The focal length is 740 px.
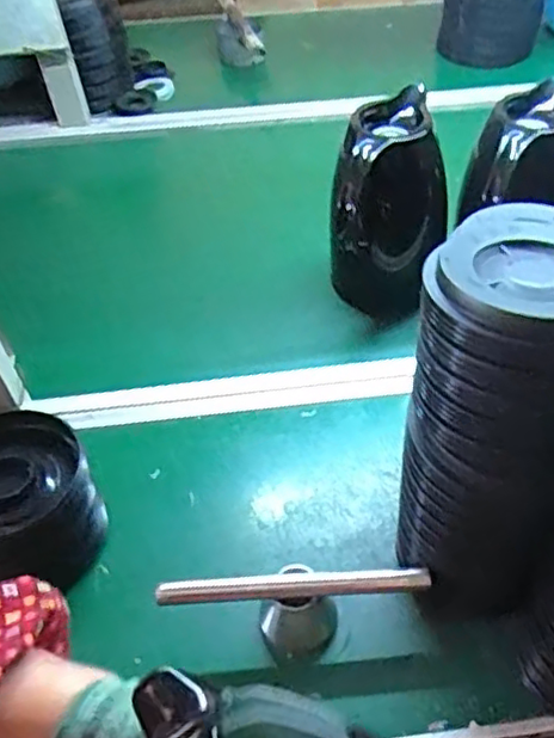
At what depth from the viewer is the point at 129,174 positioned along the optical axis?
1134 mm

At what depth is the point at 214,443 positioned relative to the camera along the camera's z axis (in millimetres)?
718

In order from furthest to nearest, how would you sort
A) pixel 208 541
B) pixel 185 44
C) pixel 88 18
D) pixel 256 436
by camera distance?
pixel 185 44 > pixel 88 18 > pixel 256 436 > pixel 208 541

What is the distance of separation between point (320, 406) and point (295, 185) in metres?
0.504

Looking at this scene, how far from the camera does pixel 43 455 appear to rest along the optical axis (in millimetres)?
623

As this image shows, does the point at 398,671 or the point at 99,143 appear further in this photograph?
the point at 99,143

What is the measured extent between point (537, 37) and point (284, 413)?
2.794 ft

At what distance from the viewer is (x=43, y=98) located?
44.26 inches

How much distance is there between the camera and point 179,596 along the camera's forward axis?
0.547 meters

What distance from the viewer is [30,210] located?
109.0 centimetres

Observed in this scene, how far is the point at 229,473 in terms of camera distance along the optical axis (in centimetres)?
69.4

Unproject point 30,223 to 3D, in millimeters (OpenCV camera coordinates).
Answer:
(-343, -202, 1088)

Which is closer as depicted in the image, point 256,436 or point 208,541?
point 208,541

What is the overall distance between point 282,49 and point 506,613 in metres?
1.018

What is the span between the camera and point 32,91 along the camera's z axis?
1.112 m

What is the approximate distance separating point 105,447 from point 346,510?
0.243m

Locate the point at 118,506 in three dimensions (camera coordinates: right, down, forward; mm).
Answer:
(-143, 127, 683)

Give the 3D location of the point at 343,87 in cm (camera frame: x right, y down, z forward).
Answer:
(11.5, -47.3, 126.9)

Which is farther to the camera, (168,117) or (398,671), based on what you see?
(168,117)

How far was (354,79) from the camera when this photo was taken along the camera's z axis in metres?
1.260

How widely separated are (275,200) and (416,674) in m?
0.768

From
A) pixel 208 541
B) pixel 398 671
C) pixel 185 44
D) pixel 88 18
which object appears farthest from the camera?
pixel 185 44

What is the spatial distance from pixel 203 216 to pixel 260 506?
1.962ft
